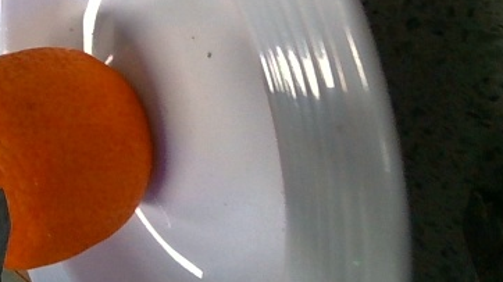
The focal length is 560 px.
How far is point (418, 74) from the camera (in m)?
0.104
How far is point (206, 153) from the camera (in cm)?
16.4
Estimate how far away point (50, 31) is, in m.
0.216
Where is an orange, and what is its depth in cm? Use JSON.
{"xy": [45, 127], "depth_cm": 15.6}
